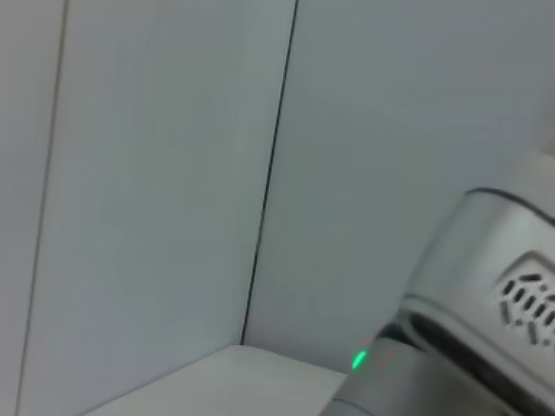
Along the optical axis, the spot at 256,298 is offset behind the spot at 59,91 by 39.5 cm.
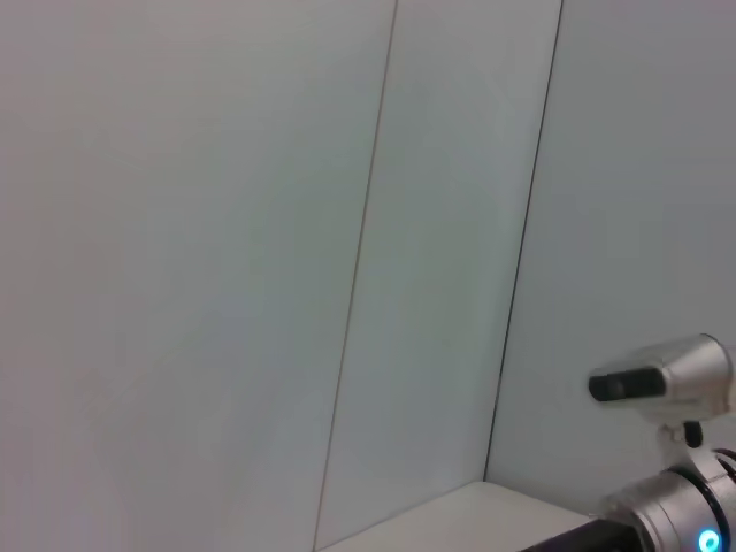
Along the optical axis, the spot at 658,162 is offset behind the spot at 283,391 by 31.4 cm.
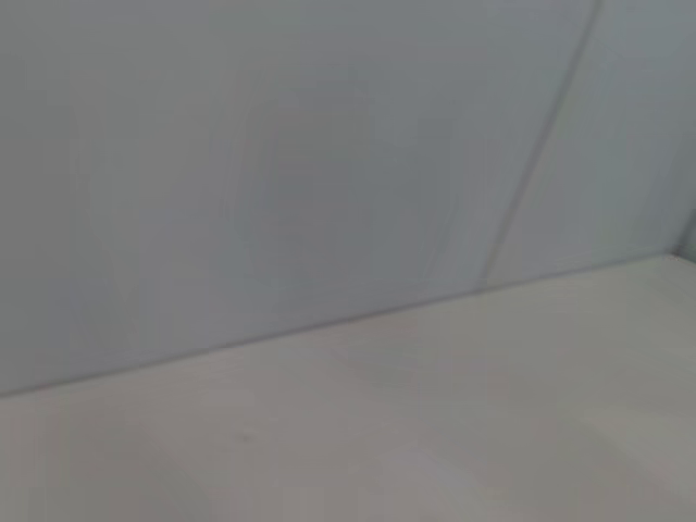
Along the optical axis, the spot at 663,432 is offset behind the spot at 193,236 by 9.7 cm.
